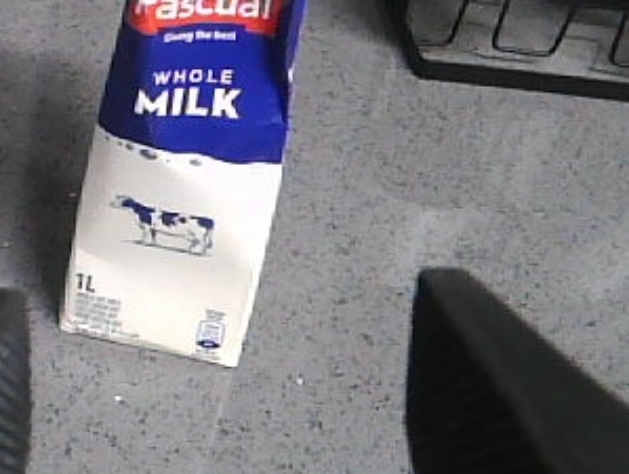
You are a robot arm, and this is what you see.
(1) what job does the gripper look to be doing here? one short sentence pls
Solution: It looks to be reaching down to pick something up off the floor.
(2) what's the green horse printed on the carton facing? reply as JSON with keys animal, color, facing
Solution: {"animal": "cow, not a horse", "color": "dark blue and white, not green", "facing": "left"}
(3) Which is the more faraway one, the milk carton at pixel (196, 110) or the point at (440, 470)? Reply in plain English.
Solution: In terms of distance to the camera, between the milk carton at pixel (196, 110) and the point at (440, 470) the larger belongs to the milk carton at pixel (196, 110).
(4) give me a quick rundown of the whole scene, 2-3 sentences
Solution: A blue and off-white Pascual whole milk carton is on a speckled grey floor, with its top cut off by the frame. Dark gripper fingers show at the lower left and lower right. Part of a black object with a grid-like pattern is visible in the top right corner.
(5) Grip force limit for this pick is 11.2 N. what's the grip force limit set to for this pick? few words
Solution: 11.2 N
